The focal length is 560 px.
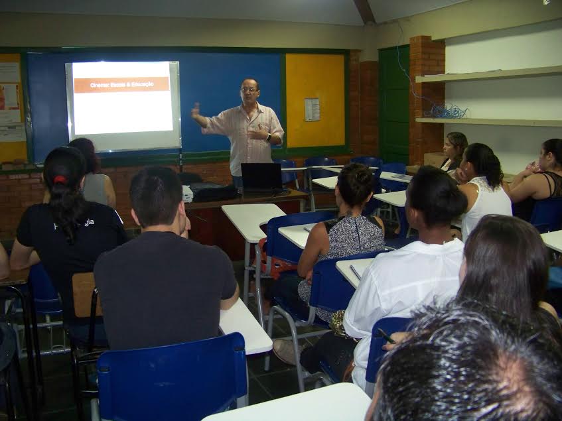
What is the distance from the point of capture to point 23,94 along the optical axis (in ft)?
20.6

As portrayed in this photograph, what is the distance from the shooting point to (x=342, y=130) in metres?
7.98

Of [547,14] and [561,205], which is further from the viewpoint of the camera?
[547,14]

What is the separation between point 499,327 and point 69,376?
3.08 metres

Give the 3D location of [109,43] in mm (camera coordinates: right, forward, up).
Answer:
(-2013, 6562, 1966)

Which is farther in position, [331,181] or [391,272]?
[331,181]

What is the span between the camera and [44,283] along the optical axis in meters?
2.85

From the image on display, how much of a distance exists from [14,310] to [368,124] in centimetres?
608

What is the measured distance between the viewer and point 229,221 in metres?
5.00

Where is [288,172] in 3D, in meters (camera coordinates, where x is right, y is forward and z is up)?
(0.09, 6.65, 0.46)

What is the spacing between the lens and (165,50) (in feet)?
22.4

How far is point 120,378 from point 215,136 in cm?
587

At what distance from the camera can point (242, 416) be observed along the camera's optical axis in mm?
1294

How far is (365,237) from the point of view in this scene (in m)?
2.69

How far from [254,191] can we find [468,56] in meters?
3.25

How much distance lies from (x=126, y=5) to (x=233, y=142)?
2265 millimetres

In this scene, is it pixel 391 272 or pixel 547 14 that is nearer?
pixel 391 272

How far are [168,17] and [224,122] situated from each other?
185 centimetres

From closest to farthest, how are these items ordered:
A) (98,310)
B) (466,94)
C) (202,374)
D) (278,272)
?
(202,374) → (98,310) → (278,272) → (466,94)

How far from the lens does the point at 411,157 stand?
7.22 metres

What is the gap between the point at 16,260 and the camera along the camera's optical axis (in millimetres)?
2506

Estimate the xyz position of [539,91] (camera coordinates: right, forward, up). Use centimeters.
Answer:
(258, 557, 119)

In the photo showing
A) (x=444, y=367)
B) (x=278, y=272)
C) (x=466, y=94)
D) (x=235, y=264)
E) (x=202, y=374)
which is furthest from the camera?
(x=466, y=94)
